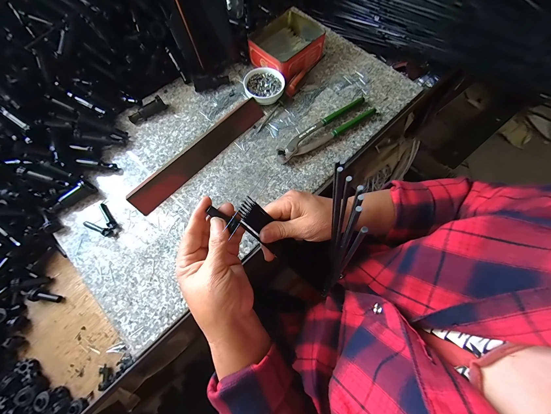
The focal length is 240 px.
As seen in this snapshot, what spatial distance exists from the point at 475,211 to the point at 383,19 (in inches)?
17.96

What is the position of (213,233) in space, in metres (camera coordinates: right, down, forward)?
(-0.066, 0.028, 0.248)

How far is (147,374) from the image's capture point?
624 mm

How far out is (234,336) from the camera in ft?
0.736

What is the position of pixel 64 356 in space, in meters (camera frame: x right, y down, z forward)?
(-0.280, 0.199, 0.314)

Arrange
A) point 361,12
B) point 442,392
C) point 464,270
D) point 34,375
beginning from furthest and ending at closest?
point 361,12 → point 34,375 → point 464,270 → point 442,392

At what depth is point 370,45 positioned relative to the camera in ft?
1.680

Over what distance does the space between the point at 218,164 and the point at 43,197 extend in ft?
0.856

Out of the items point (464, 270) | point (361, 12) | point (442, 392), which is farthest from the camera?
point (361, 12)

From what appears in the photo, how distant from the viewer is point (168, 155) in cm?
40.0

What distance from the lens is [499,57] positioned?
41.0cm

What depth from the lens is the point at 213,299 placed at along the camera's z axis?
0.710ft

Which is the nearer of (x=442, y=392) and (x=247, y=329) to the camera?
(x=442, y=392)

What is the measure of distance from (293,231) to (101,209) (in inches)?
11.79

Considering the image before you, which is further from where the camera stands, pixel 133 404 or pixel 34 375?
pixel 133 404

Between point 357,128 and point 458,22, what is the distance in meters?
0.283

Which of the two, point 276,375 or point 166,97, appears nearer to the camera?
point 276,375

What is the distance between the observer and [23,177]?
1.129 feet

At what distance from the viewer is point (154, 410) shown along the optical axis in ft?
2.993

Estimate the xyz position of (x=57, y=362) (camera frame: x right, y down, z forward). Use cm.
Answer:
(-28.9, 20.5, 31.2)

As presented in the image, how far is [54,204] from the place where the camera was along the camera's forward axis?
0.358 metres

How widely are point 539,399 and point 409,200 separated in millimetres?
215

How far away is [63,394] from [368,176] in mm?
939
